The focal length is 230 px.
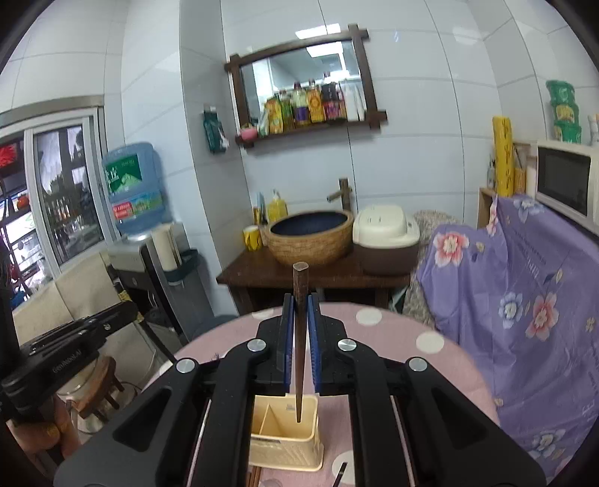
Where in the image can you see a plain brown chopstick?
(300, 277)

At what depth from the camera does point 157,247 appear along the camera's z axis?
77.7 centimetres

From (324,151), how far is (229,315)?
0.967 m

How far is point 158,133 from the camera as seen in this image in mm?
827

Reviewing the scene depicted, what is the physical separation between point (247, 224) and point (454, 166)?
3.765 feet

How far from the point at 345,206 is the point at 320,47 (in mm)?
858

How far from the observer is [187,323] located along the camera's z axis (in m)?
0.963

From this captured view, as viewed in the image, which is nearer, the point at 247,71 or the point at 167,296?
the point at 167,296

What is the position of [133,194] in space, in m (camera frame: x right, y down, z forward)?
(-0.679, -0.192, 0.747)

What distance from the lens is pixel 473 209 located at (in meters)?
0.969

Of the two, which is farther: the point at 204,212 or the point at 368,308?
the point at 204,212

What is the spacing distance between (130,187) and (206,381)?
97.2cm

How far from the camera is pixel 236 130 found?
1.138 m

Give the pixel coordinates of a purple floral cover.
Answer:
[524, 300]

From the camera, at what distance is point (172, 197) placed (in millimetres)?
940

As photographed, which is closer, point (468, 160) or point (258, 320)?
point (258, 320)

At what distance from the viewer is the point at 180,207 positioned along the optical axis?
948mm

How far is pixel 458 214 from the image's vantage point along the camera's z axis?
1007 millimetres

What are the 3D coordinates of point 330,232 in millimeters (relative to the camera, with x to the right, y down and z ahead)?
(108, -33, 822)
